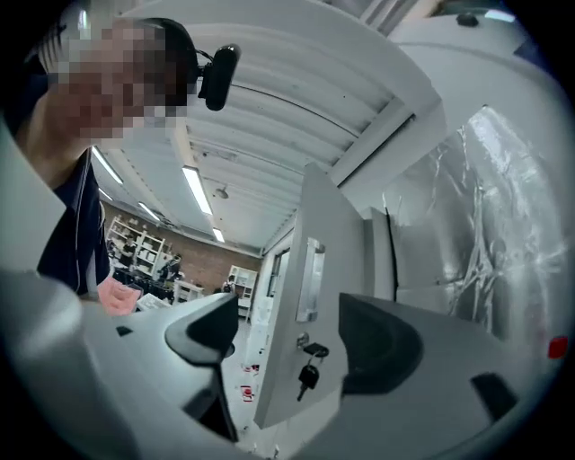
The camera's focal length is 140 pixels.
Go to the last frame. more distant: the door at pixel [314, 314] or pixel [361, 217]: Pixel [361, 217]
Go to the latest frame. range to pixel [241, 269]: 16.0 feet
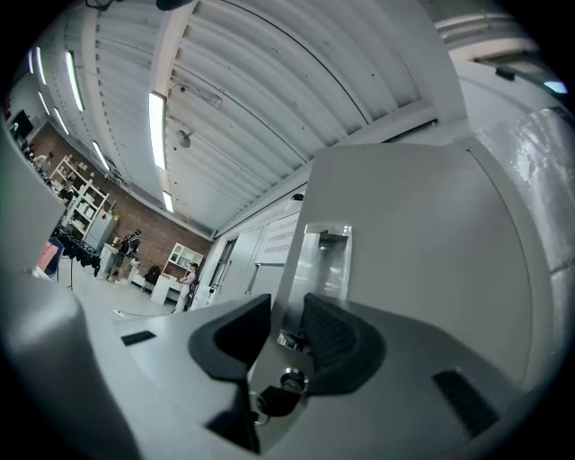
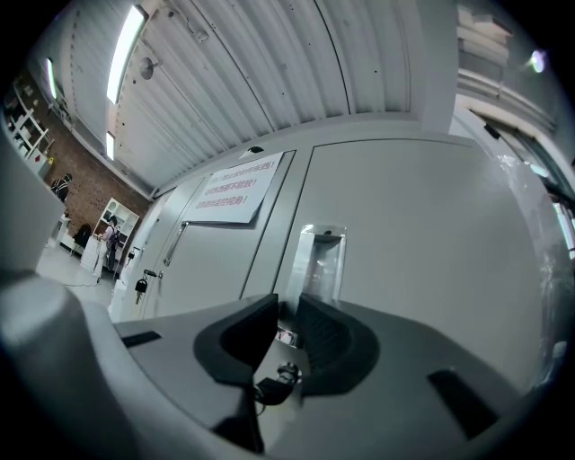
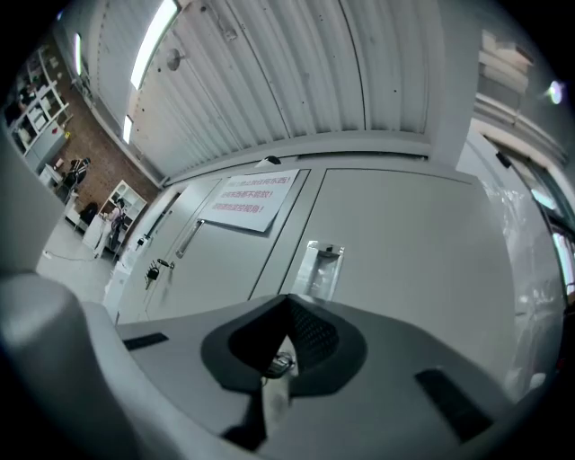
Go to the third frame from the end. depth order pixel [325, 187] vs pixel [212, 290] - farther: Pixel [212, 290]
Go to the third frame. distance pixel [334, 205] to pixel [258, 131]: 4.9 feet
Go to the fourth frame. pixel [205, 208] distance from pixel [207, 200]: 0.1 feet
